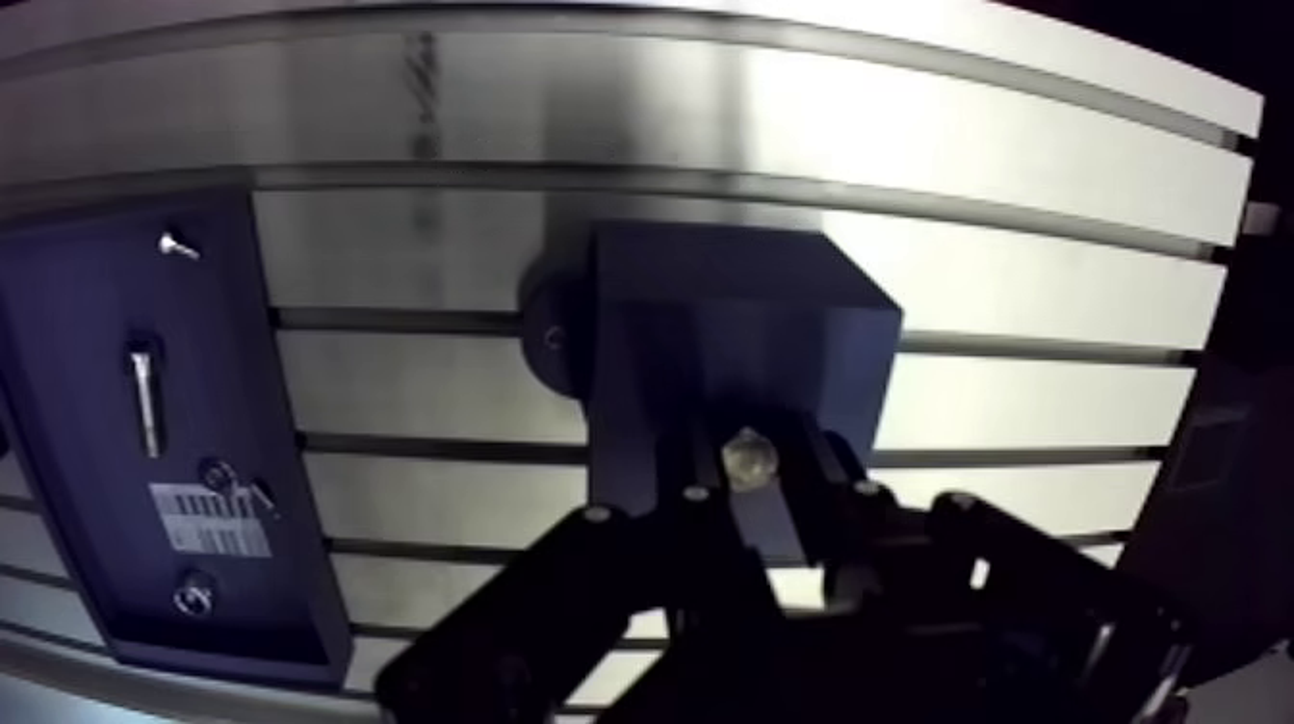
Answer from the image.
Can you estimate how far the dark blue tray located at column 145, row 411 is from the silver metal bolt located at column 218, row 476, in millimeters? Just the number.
40
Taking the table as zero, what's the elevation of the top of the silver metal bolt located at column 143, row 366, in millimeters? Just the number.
19
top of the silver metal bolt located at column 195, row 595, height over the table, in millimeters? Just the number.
19
